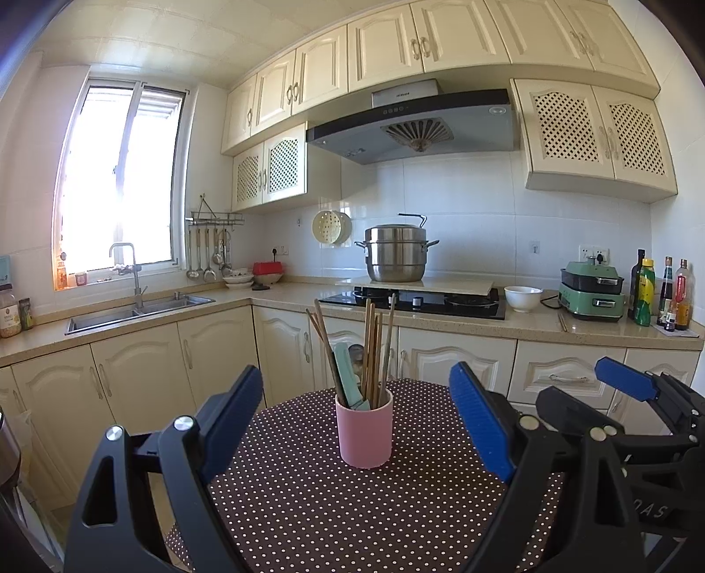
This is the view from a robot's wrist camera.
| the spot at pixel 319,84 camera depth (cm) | 111.0 |
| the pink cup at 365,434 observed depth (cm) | 34.6 |
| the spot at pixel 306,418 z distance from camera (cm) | 50.1 |
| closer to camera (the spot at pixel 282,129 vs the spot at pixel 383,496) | spot at pixel 383,496 |
